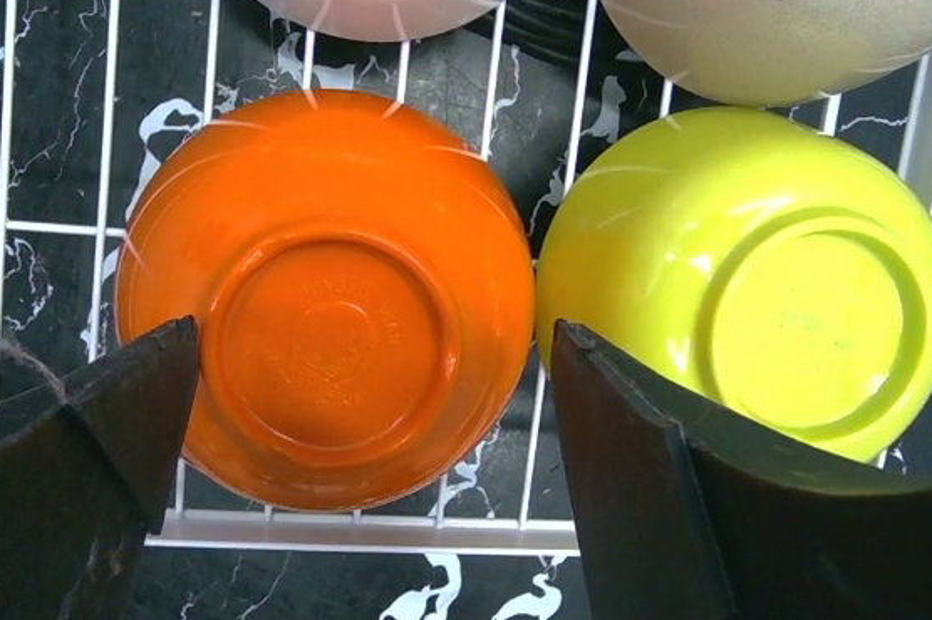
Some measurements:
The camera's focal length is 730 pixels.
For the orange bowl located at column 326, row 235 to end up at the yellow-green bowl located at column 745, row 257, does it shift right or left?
right
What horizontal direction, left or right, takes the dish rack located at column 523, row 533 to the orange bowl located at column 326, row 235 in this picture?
left
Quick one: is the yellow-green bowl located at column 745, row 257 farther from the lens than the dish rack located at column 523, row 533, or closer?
closer
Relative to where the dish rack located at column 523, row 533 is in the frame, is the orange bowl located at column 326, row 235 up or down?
up
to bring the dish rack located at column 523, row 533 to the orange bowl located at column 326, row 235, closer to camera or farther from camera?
closer
